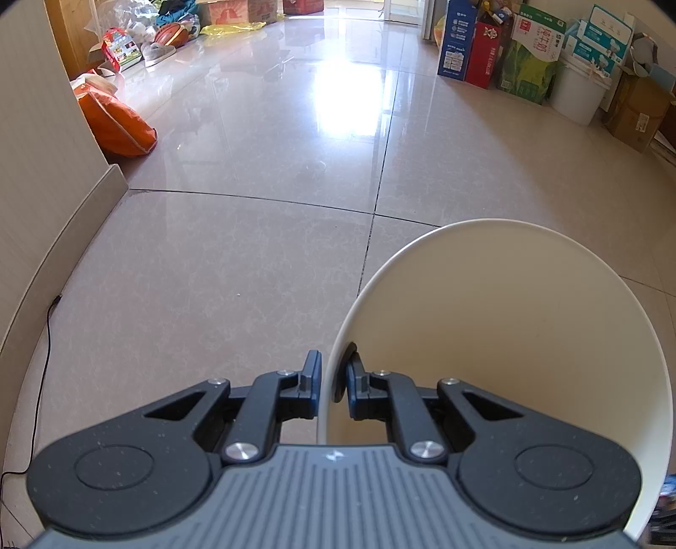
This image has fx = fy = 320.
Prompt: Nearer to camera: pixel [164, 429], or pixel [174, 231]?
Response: pixel [164, 429]

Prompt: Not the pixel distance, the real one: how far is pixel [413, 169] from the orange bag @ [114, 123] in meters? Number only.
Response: 0.683

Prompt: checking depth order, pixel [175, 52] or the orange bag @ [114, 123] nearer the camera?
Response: orange bag @ [114, 123]

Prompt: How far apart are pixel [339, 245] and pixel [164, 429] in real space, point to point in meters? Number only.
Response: 0.438

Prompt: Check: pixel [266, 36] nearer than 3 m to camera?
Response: Yes

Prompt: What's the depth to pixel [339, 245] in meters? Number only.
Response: 0.487

